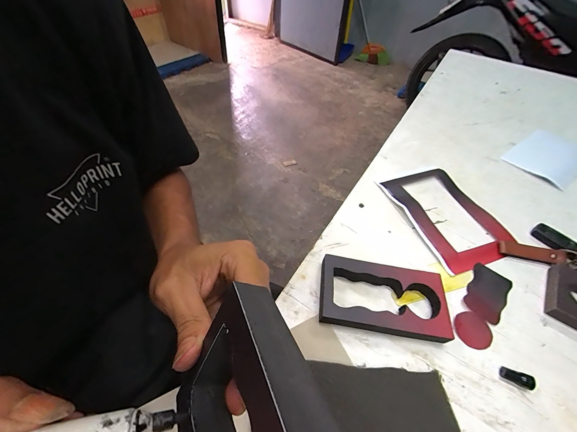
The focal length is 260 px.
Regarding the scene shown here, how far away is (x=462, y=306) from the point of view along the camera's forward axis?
32.6 cm

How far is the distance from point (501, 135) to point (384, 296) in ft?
1.650

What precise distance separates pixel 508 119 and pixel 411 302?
22.83 inches

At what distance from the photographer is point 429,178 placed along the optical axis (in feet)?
1.579

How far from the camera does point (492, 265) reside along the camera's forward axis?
368 mm

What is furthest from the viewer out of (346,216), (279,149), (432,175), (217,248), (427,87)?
(279,149)

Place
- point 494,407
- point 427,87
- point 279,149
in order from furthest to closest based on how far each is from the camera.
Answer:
1. point 279,149
2. point 427,87
3. point 494,407

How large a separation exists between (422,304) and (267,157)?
4.797ft

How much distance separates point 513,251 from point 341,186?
113.9 cm

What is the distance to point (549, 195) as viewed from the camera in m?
0.451

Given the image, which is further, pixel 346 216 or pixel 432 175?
pixel 432 175

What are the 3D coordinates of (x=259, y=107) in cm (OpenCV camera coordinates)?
(-24.7, -91.9, 219.7)

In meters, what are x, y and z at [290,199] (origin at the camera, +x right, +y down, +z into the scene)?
(0.010, -0.091, 1.420)

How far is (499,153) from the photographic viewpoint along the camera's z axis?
52.7cm

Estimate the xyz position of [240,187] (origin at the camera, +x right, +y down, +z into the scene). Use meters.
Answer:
(-0.274, -0.159, 1.475)

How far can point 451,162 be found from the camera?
507 mm

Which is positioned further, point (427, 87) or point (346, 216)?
point (427, 87)

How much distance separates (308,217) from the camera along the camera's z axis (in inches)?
51.72

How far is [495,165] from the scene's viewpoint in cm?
50.8

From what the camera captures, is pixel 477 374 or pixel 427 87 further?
pixel 427 87

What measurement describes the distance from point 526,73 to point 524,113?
0.907 feet

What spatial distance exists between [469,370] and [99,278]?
0.411 m

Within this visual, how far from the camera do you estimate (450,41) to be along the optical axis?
1217mm
